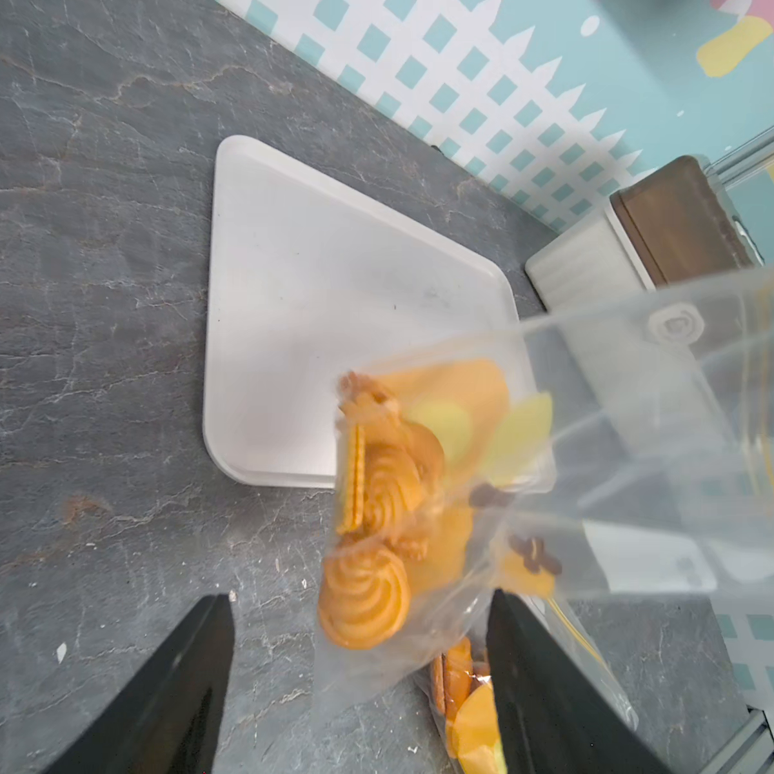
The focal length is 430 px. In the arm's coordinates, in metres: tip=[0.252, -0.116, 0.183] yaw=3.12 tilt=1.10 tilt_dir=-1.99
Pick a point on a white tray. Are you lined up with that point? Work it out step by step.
White tray: pixel (339, 286)
Spot straight below the gripper: (152, 624)
Gap right in the image ≈ 0.102 m
Gap up in the image ≈ 0.242 m
Image right, in the arm's axes = (cos(yaw), sin(yaw)) = (cos(3.12), sin(3.12)) = (-1.000, 0.022)
Image up, in the arm's axes = (-sin(yaw), cos(yaw)) = (-0.022, -1.000)
Move = gap right × image right + gap up × image up = 0.102 × (-1.000, 0.022) + 0.242 × (-0.022, -1.000) = (-0.107, -0.240) m
New position = tip + move = (0.252, -0.116) + (-0.107, -0.240) = (0.145, -0.356) m
Distance to move = √((-0.107)² + (-0.240)²) = 0.263 m
Lined up (within 0.02 m)? 0.263 ≥ 0.02, so no
